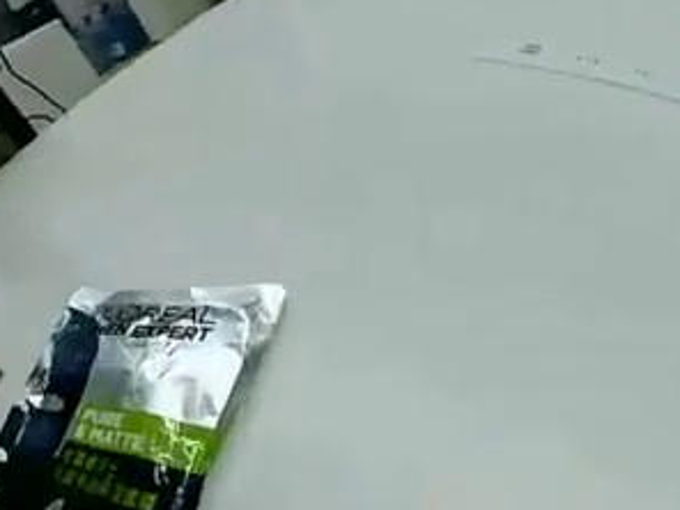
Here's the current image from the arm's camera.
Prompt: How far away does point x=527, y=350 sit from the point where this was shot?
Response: 152 millimetres

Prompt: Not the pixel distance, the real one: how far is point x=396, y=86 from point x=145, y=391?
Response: 235 millimetres

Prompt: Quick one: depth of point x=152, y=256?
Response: 237 millimetres

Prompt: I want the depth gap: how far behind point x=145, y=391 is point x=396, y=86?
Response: 128 millimetres

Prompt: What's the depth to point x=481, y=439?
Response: 134 millimetres

